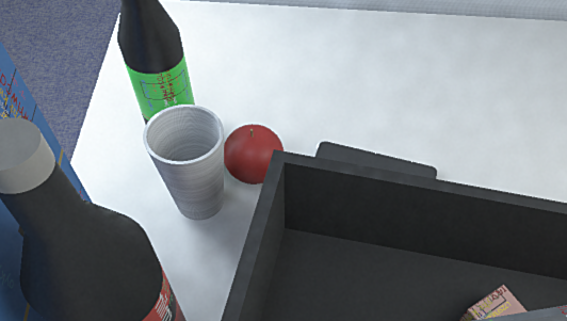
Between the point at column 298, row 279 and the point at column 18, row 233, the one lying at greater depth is the point at column 298, row 279.
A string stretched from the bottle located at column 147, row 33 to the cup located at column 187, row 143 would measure 0.112 m.
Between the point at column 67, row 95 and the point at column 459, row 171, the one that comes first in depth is the point at column 459, row 171.
